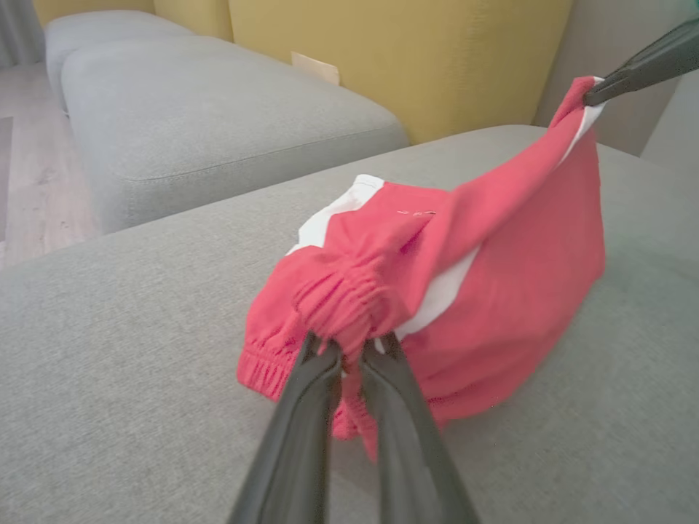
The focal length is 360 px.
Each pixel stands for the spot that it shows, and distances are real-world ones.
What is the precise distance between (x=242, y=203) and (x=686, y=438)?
38.6 cm

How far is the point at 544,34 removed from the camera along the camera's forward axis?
68.8 cm

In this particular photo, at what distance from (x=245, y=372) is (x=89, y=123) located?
2.349 feet

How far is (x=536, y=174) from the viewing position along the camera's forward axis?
178 mm

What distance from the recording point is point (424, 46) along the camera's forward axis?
0.683m

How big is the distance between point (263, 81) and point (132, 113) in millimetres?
280

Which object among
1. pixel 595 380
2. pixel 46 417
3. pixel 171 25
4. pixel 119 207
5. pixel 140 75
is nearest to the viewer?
pixel 46 417

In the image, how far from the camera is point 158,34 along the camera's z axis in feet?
4.452

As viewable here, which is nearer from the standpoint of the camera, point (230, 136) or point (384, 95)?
point (230, 136)

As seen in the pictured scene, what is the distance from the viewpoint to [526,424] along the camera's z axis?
186 mm

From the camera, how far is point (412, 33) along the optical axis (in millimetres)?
696

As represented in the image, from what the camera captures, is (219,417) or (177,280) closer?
(219,417)

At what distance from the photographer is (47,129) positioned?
151.0 cm

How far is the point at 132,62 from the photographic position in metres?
0.881

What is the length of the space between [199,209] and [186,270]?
4.45 inches

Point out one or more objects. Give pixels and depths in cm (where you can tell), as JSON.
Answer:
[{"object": "yellow wall", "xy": [429, 52], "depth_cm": 67.9}, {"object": "gathered elastic waistband", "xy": [352, 346], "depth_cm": 8.6}, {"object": "garment", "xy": [508, 276]}]

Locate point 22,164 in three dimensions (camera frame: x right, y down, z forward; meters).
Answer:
(-1.185, -0.354, 1.254)

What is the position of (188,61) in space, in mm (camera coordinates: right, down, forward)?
(-401, -500, 892)
